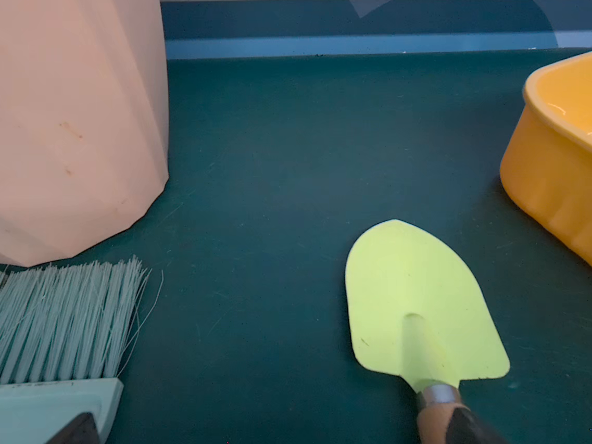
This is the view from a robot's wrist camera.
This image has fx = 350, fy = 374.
Question: farther from camera: point x=364, y=337 than point x=491, y=253?
Answer: no

Question: Estimate how far from the lens point x=199, y=429 is.
Answer: 0.150 m

Question: What depth does the camera see point x=562, y=185 at?
Answer: 0.207 m

Question: What's the distance from my viewpoint to point x=88, y=129?
Answer: 0.154 m

Question: How far off is point x=174, y=443 from whoever took this picture?
Answer: 0.146 m

Question: Find the depth of point x=498, y=232.
Answer: 0.226 m

